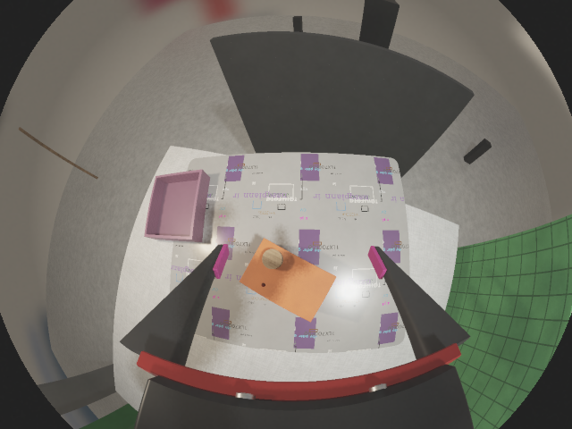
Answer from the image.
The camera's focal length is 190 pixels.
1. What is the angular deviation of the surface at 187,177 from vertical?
Around 6 deg.
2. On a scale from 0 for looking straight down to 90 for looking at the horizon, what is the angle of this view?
Around 16 deg.
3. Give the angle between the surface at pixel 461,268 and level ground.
Around 90 deg.
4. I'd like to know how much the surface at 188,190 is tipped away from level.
Around 0 deg.
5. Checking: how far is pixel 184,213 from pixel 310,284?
Around 28 cm.
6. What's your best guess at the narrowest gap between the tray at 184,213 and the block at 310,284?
Around 12 cm.
